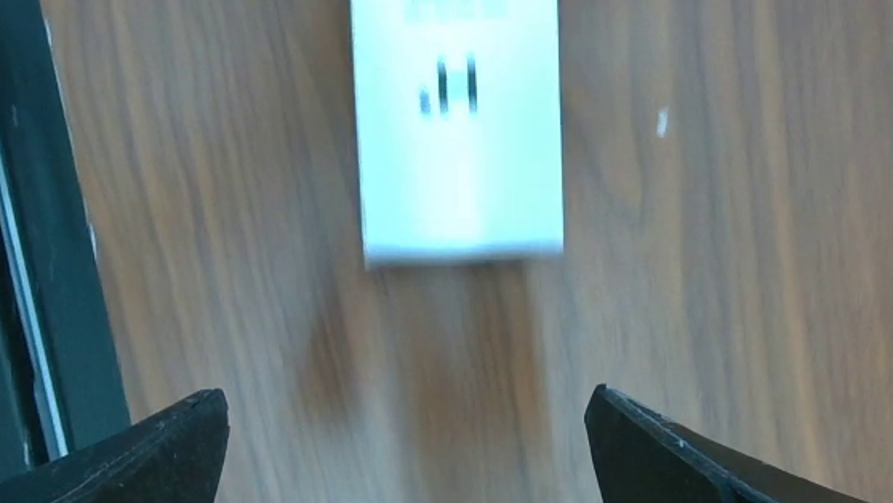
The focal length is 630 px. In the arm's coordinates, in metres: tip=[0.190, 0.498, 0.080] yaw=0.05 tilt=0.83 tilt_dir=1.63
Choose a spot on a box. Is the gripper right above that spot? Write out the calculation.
Box: at (455, 93)
Going straight down, the gripper lands at: (410, 371)
Offset right in the picture ≈ 0.013 m
Offset up in the picture ≈ 0.081 m
Picture right, in the arm's axes = (cos(yaw), sin(yaw)) = (cos(0.05), sin(0.05)) = (0.999, 0.050)
Picture up, in the arm's axes = (-sin(yaw), cos(yaw)) = (-0.050, 0.999)
Move = offset right * picture right + offset up * picture up = 0.013 * (0.999, 0.050) + 0.081 * (-0.050, 0.999) = (0.009, 0.082) m
New position = tip + move = (0.190, 0.498) + (0.009, 0.082) = (0.199, 0.580) m
Distance to move = sqrt(0.009^2 + 0.082^2) = 0.082 m
Lined up (within 0.02 m)? 0.082 >= 0.02, so no
